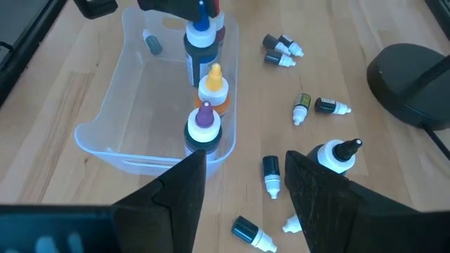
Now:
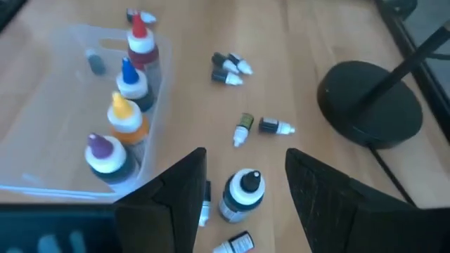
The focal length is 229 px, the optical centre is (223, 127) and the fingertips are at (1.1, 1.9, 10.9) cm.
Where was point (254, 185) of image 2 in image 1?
[351, 152]
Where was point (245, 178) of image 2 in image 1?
[339, 147]
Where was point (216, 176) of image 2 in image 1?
[280, 153]
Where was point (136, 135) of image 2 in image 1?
[221, 108]
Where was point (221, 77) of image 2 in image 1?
[274, 59]
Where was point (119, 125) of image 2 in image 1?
[211, 97]
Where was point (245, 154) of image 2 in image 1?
[305, 133]
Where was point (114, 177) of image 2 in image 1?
[207, 147]
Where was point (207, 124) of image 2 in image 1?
[266, 104]
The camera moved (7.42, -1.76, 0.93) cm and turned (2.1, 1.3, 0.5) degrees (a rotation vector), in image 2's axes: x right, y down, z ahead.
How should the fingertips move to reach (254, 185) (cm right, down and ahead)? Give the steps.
Same point in image 1: (351, 152)
Lens distortion: small
Without the rotation = (351, 152) rotated by (-2.1, -1.3, -0.5) degrees = (345, 159)
Disparity in x = 345 − 254 = 91 px
Pixels from centre = 345 − 223 = 122 px
Depth = (focal length × move right − pixels from centre × move ahead) ÷ disparity = (229 × 7.42 − 122 × 0.93) ÷ 91 = (1699.18 − 113.46) ÷ 91 = 1585.72 ÷ 91 = 17.4 cm
Right of the camera = (x − centre x) × depth ÷ focal length = (254 − 223) × 17.4 ÷ 229 = 2.4 cm
Down from the camera = (y − centre y) × depth ÷ focal length = (185 − 127) × 17.4 ÷ 229 = 4.4 cm
From the fingertips = (right, down, depth) − fingertips = (2.4, 4.4, 17.4) − (1.1, 1.9, 10.9) = (1.3, 2.5, 6.5) cm
Between the fingers? no
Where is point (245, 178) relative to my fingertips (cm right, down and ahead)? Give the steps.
Same point in image 1: (339, 147)
Lens distortion: small
Without the rotation = (339, 147) rotated by (-2.1, -1.3, -0.5) degrees = (333, 154)
Disparity in x = 333 − 245 = 88 px
Pixels from centre = 333 − 223 = 110 px
Depth = (focal length × move right − pixels from centre × move ahead) ÷ disparity = (229 × 7.42 − 110 × 0.93) ÷ 88 = (1699.18 − 102.3) ÷ 88 = 1596.88 ÷ 88 = 18.1 cm
Right of the camera = (x − centre x) × depth ÷ focal length = (245 − 223) × 18.1 ÷ 229 = 1.7 cm
Down from the camera = (y − centre y) × depth ÷ focal length = (178 − 127) × 18.1 ÷ 229 = 4.0 cm
From the fingertips = (right, down, depth) − fingertips = (1.7, 4.0, 18.1) − (1.1, 1.9, 10.9) = (0.6, 2.1, 7.2) cm
Between the fingers? no
